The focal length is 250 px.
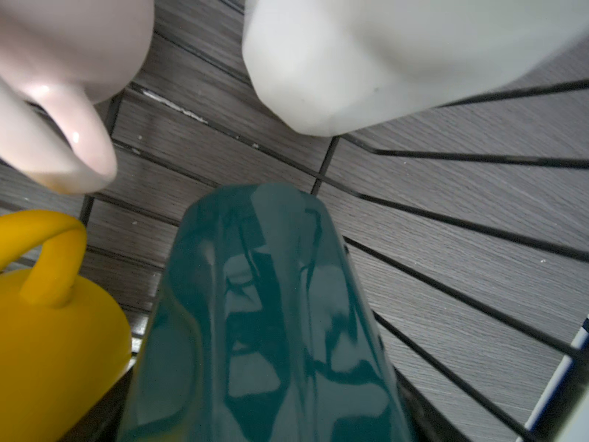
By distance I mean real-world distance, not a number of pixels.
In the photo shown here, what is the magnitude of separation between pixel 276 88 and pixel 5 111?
8.5 centimetres

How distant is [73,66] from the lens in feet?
0.234

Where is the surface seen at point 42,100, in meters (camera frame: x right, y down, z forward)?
(-0.086, -0.039, 0.073)

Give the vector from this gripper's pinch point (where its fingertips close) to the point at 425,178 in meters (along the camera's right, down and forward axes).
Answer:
(0.108, -0.080, 0.104)

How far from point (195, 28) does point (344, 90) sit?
0.104 m

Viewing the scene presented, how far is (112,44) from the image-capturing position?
77 millimetres

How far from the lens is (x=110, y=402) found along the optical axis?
0.057m

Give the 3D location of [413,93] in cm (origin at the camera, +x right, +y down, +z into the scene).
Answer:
(3.1, -3.2, 7.2)

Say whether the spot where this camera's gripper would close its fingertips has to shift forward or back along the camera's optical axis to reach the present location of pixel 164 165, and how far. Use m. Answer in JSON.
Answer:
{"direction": "forward", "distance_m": 0.043}

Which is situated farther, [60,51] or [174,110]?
[174,110]

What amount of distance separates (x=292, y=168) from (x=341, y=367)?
0.394ft

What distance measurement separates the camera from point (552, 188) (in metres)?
0.240

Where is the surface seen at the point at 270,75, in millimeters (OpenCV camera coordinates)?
(-10, -55, 100)

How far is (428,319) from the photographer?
0.227 metres

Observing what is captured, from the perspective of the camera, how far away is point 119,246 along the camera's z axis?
0.136m

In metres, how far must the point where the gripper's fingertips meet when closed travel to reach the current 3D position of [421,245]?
0.164

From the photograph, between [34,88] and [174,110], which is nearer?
[34,88]

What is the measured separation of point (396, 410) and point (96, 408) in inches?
2.90

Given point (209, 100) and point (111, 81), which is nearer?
point (111, 81)

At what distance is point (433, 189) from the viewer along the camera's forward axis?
20.1 centimetres

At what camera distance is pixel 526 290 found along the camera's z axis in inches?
10.10

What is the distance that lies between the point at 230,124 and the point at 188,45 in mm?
44

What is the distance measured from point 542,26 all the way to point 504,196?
216 millimetres

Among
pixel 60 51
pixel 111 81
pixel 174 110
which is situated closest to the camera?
pixel 60 51

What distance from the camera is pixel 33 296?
0.074 metres

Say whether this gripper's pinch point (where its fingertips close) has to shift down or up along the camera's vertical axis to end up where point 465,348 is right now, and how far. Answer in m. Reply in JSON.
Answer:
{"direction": "down", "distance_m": 0.058}

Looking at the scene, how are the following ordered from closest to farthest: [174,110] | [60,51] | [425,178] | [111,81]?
[60,51] < [111,81] < [174,110] < [425,178]
